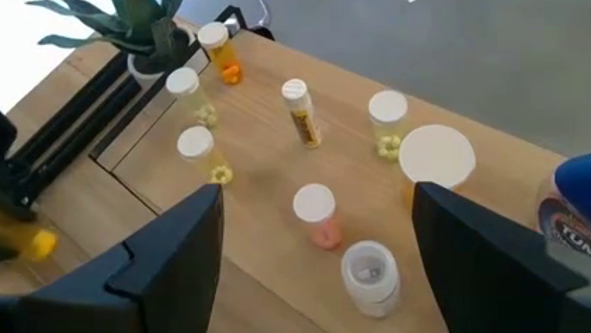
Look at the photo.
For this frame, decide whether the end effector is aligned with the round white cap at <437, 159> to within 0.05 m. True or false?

False.

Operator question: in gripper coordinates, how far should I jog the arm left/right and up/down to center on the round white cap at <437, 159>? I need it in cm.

Right 9 cm, down 6 cm.

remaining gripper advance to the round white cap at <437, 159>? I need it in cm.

16 cm.

